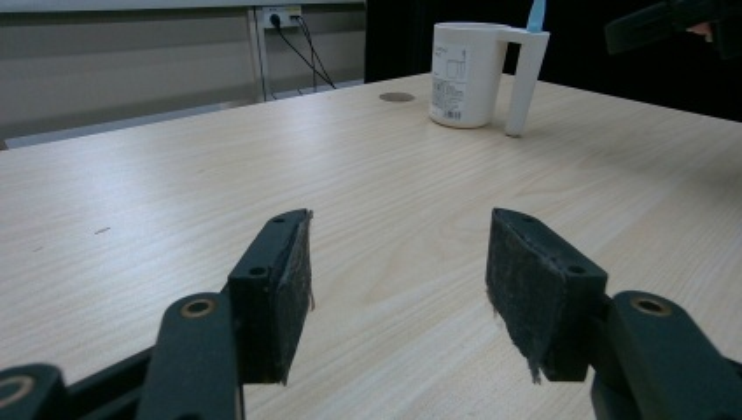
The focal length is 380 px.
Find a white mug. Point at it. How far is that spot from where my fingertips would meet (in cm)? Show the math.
Where the fingertips would meet: at (403, 235), depth: about 11.4 cm
White mug: at (469, 42), depth: about 35.5 cm
Ahead = object depth - fingertip depth = 35.5 - 11.4 = 24.1 cm
Right of the fingertips: about 8.3 cm
Down from the fingertips: about -16.5 cm
Distance = sqrt(ahead^2 + right^2 + down^2) = sqrt(24.1^2 + 8.3^2 + (-16.5)^2) = 30.4 cm
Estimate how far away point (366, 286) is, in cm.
20.0
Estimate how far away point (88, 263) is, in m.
0.21
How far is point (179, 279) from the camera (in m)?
0.20
